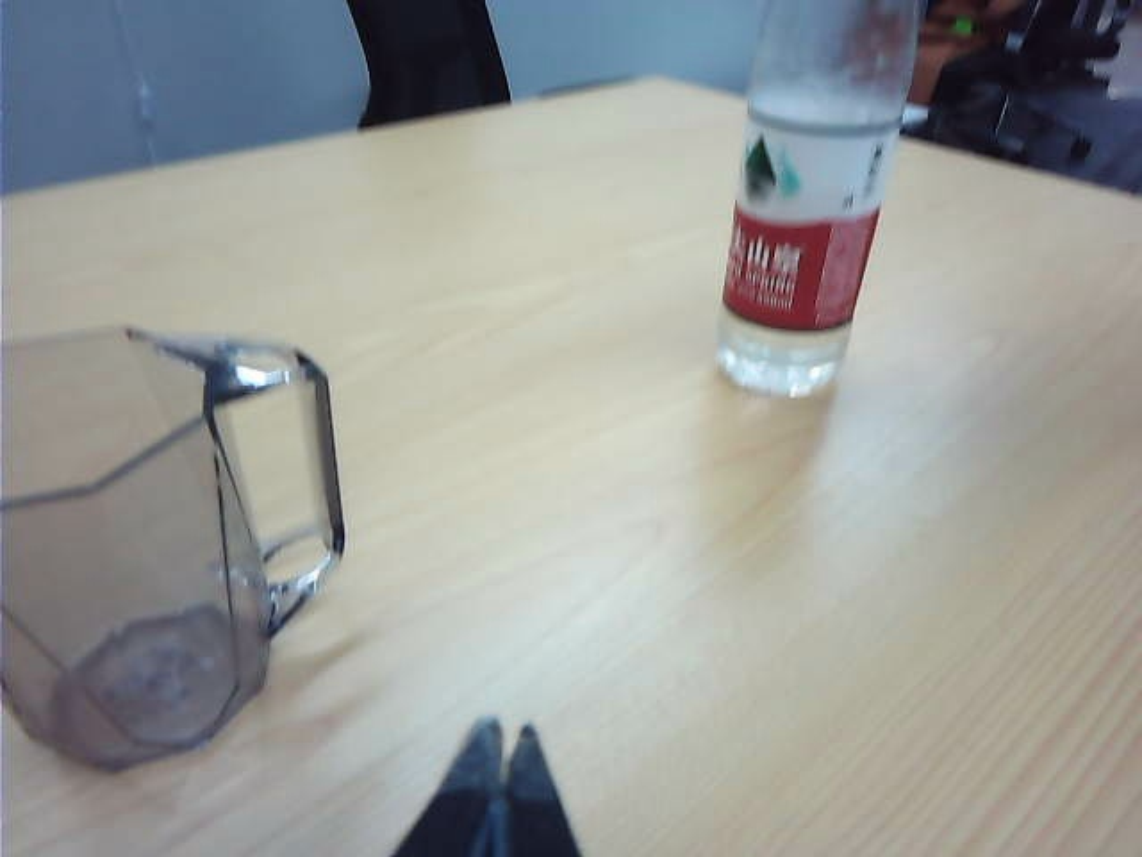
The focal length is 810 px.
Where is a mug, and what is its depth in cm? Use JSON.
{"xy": [152, 538], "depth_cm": 18.7}
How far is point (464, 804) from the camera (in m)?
0.081
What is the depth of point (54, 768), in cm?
22.7
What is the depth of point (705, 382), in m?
0.403
